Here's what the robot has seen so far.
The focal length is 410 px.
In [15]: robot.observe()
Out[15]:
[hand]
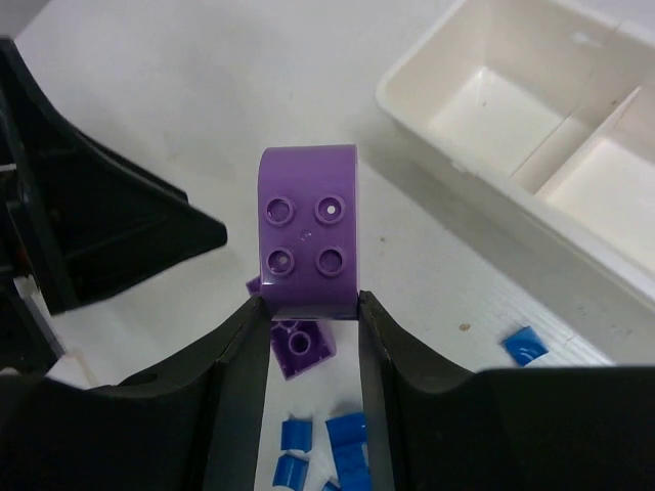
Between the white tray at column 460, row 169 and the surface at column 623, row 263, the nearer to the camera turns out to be the surface at column 623, row 263.
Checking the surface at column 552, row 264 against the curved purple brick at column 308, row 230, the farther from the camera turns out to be the surface at column 552, row 264.
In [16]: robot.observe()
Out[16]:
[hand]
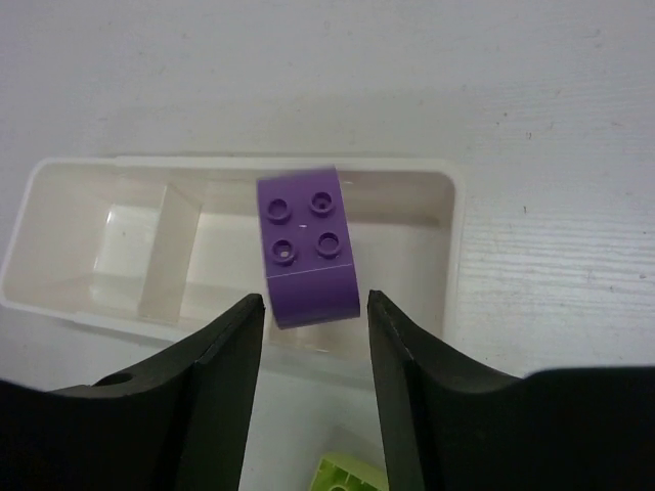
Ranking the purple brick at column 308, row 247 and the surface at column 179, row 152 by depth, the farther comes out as the surface at column 179, row 152.
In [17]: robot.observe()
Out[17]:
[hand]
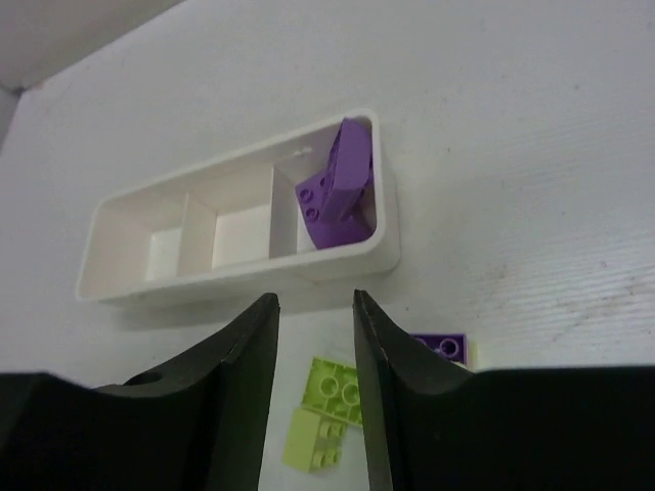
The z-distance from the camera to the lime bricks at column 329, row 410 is 24.2 cm.
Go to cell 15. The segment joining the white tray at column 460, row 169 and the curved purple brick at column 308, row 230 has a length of 10.0 cm.
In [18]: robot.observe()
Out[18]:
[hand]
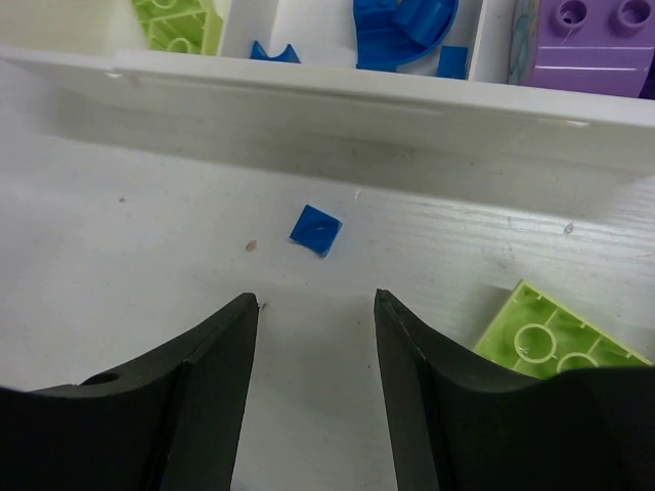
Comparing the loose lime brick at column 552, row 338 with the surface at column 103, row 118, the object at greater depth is the surface at column 103, row 118.
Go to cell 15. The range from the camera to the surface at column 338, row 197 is 12.9 cm.
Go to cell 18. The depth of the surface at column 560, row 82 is 12.0 cm.
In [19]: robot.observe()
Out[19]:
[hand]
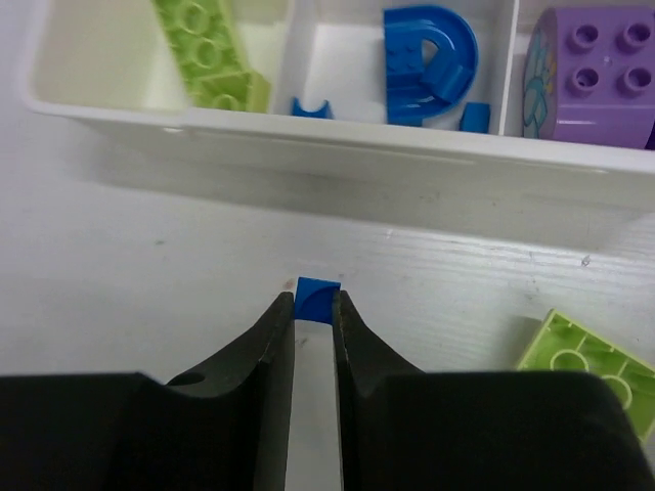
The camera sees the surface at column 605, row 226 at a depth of 17.1 cm.
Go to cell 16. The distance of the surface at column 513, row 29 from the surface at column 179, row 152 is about 24.3 cm.
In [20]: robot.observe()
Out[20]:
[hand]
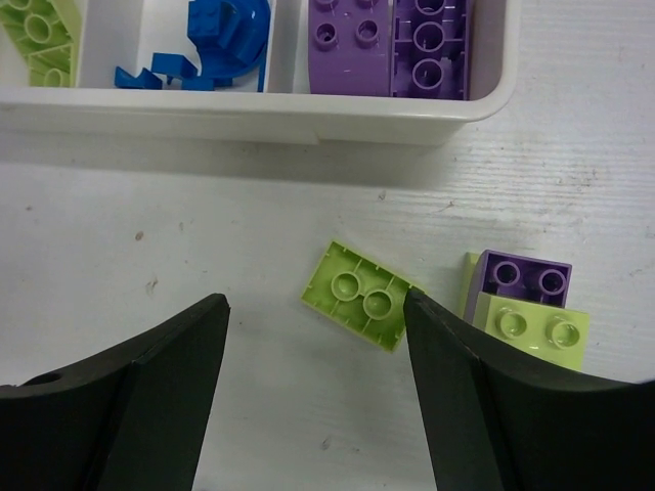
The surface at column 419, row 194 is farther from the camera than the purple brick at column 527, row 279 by 4.4 cm.
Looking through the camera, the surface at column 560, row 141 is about 18.5 cm away.
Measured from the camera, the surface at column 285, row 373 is 20.0 cm away.
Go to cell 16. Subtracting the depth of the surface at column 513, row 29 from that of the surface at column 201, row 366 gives -16.4 cm.
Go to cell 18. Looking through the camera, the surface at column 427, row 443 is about 6.9 cm away.
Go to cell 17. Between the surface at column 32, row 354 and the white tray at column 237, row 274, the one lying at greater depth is the surface at column 32, row 354.
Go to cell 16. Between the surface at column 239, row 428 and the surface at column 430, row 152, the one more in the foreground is the surface at column 239, row 428.
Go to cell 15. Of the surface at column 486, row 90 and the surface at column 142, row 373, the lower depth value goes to the surface at column 142, row 373.
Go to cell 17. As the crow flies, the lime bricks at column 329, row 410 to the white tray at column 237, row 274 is 10.1 cm.
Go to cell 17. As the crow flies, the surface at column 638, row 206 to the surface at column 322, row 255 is 17.8 cm.
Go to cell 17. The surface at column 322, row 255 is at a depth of 23.1 cm.
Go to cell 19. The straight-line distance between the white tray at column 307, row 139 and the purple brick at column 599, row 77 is 9.9 cm.
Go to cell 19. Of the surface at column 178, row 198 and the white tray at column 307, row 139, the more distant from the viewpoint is the surface at column 178, row 198.
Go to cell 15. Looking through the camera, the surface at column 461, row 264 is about 23.5 cm away.
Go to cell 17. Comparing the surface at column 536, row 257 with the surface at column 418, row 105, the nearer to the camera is the surface at column 536, row 257.
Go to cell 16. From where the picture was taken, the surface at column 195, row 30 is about 33.1 cm away.
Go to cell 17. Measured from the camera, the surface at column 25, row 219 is 55.5 cm away.
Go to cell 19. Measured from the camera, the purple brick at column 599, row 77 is 13.3 cm away.
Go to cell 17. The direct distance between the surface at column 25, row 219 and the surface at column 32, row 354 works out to 21.8 cm.
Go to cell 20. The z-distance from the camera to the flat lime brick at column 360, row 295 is 17.9 cm.
